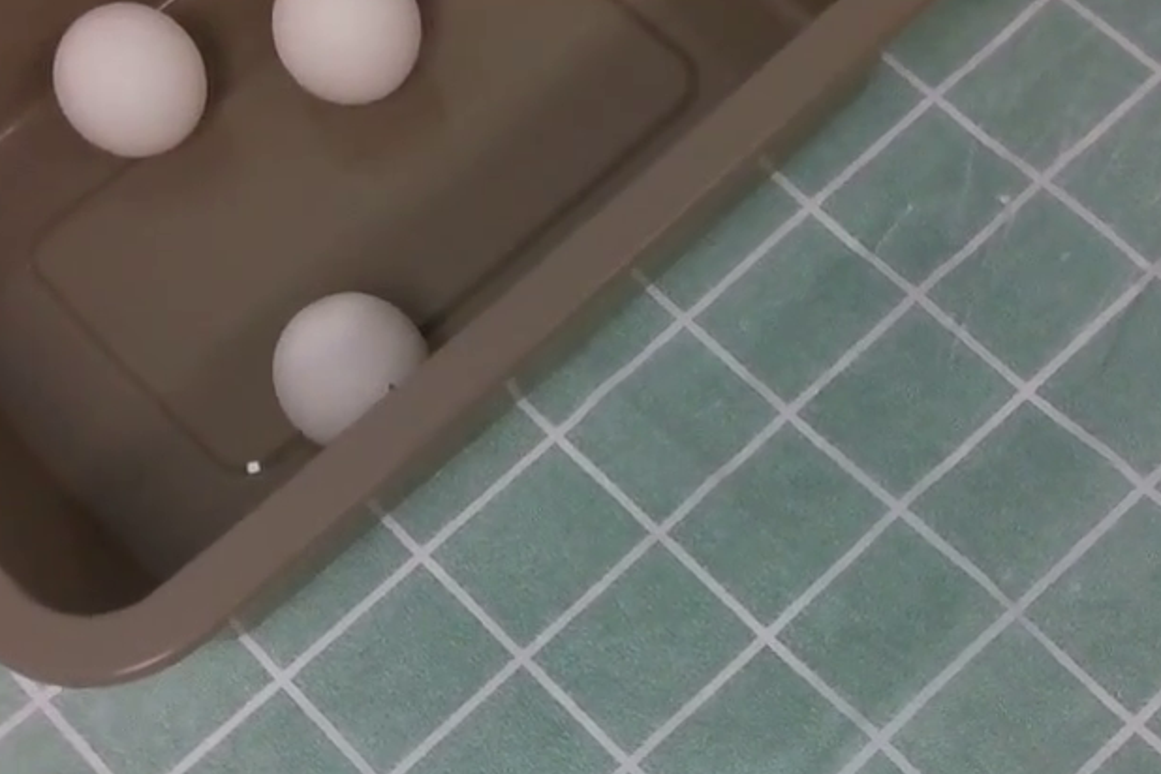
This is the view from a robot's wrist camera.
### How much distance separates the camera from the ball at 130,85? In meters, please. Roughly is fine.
0.44 m

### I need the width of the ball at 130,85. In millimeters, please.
39 mm

